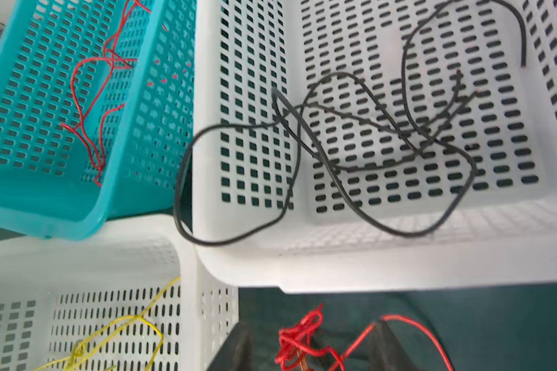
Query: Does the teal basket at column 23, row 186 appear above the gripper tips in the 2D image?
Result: yes
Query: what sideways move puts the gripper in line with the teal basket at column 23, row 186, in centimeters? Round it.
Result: left by 33 cm
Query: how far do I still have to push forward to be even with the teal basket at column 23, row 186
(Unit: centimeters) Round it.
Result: about 25 cm
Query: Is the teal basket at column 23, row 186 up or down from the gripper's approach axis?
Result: down
